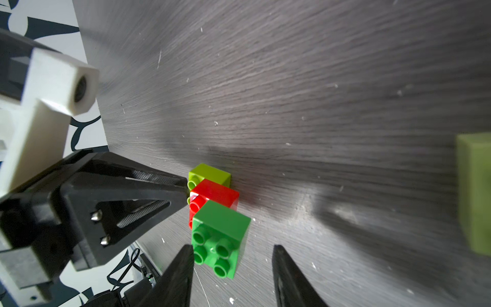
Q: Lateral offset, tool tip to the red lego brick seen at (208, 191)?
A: Left: 2.2 cm
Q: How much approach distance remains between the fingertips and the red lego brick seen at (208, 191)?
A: Approx. 4.1 cm
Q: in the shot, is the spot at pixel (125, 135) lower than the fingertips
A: No
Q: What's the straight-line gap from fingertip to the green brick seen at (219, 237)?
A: Approx. 1.3 cm
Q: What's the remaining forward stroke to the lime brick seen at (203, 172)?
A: Approx. 6.3 cm
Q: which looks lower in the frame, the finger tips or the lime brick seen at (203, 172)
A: The finger tips
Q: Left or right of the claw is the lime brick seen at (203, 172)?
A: Left
